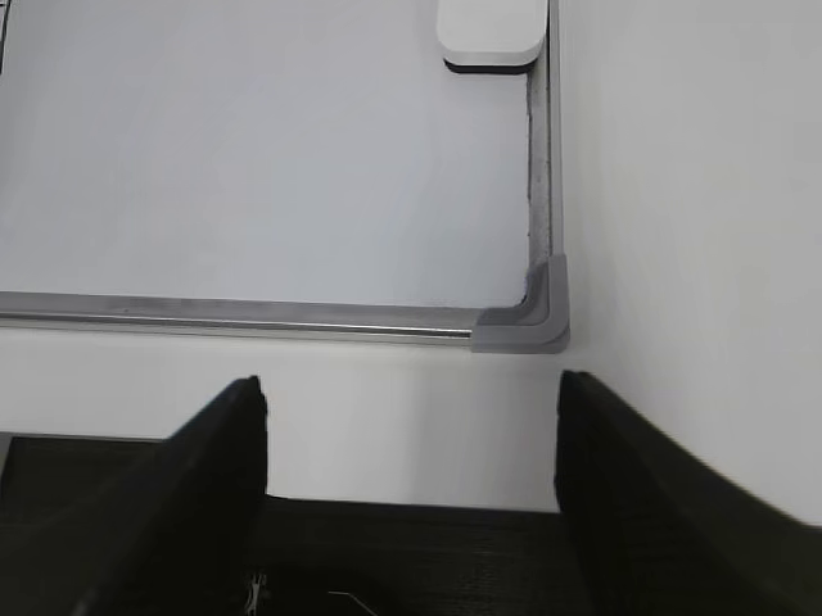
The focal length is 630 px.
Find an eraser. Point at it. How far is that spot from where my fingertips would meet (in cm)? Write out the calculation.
Where the fingertips would meet: at (407, 416), depth: about 12.1 cm
Eraser: at (491, 27), depth: about 35.8 cm
Ahead = object depth - fingertip depth = 35.8 - 12.1 = 23.7 cm
Right of the fingertips: about 4.5 cm
Down from the fingertips: about -17.1 cm
Total distance = sqrt(ahead^2 + right^2 + down^2) = sqrt(23.7^2 + 4.5^2 + (-17.1)^2) = 29.6 cm
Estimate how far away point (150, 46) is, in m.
0.396
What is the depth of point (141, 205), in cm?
35.4
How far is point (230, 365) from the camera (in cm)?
32.1
